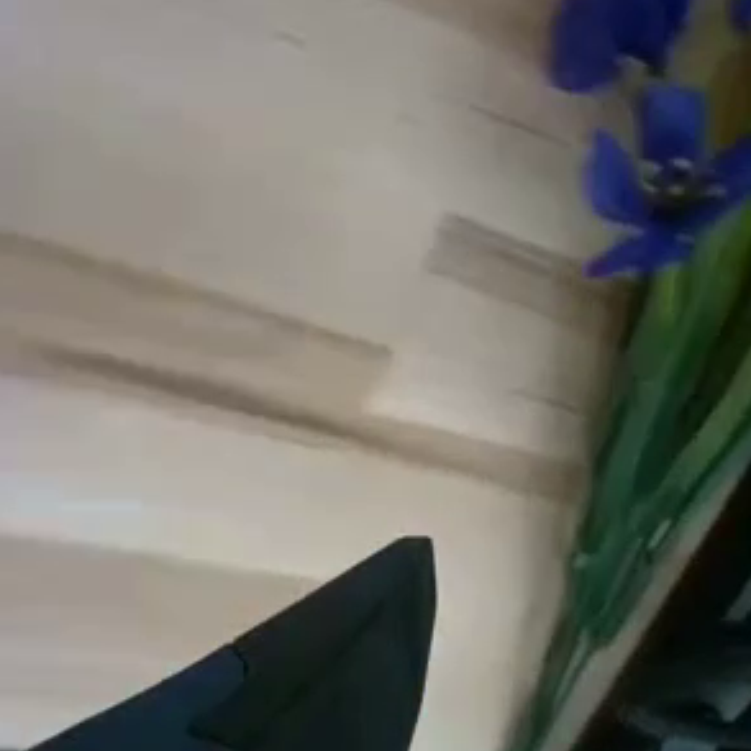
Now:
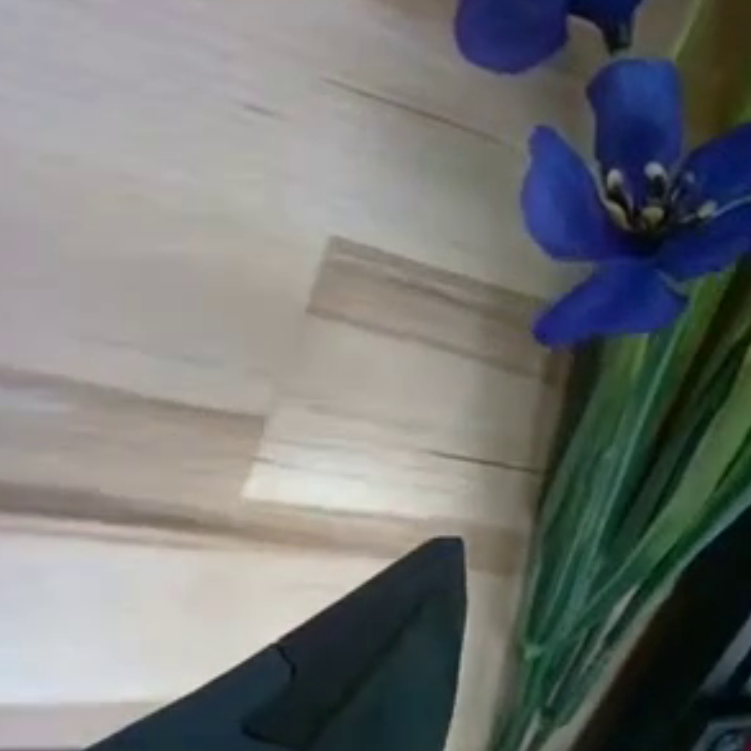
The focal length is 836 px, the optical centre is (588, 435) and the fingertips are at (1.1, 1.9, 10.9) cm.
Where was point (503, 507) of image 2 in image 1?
[564, 442]
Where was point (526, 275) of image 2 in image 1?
[585, 247]
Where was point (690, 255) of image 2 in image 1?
[706, 228]
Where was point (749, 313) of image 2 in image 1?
out of view
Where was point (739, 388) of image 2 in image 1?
out of view
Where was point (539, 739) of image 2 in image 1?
[588, 654]
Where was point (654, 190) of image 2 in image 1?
[681, 176]
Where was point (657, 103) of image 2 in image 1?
[686, 118]
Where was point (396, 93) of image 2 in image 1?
[490, 105]
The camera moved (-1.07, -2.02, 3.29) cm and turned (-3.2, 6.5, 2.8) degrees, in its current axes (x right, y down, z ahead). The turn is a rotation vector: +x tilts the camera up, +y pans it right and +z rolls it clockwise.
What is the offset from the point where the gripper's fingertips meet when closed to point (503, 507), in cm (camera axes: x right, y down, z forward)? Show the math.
Same point in image 1: (564, 442)
Lens distortion: small
Corrected for the turn = (564, 442) rotated by (3.2, -6.5, -2.8) degrees = (468, 399)
Disparity in y = 399 - 507 = -108 px
Pixels from centre = 399 - 435 = -36 px
Depth = (focal length · move down - pixels from centre · move ahead) / disparity = (836 · (-2.02) - (-36) · 3.29) / (-108) = (-1688.72 - (-118.44)) / (-108) = -1570.28 / (-108) = 14.5 cm
Right of the camera = (x - centre x) · depth / focal length = (503 - 588) · 14.5 / 836 = -1.5 cm
Down from the camera = (y - centre y) · depth / focal length = (507 - 435) · 14.5 / 836 = 1.2 cm
From the fingertips = (right, down, depth) - fingertips = (-1.5, 1.2, 14.5) - (1.1, 1.9, 10.9) = (-2.6, -0.7, 3.6) cm
If I closed now, would that point be between the fingertips? no
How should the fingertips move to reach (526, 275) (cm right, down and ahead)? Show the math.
Same point in image 1: (585, 247)
Lens distortion: small
Corrected for the turn = (585, 247) rotated by (3.2, -6.5, -2.8) degrees = (478, 198)
Disparity in y = 198 - 275 = -77 px
Pixels from centre = 198 - 435 = -237 px
Depth = (focal length · move down - pixels from centre · move ahead) / disparity = (836 · (-2.02) - (-237) · 3.29) / (-77) = (-1688.72 - (-779.73)) / (-77) = -908.99 / (-77) = 11.8 cm
Right of the camera = (x - centre x) · depth / focal length = (526 - 588) · 11.8 / 836 = -0.9 cm
Down from the camera = (y - centre y) · depth / focal length = (275 - 435) · 11.8 / 836 = -2.3 cm
From the fingertips = (right, down, depth) - fingertips = (-0.9, -2.3, 11.8) - (1.1, 1.9, 10.9) = (-2.0, -4.2, 0.9) cm
If I closed now, would that point be between the fingertips? no
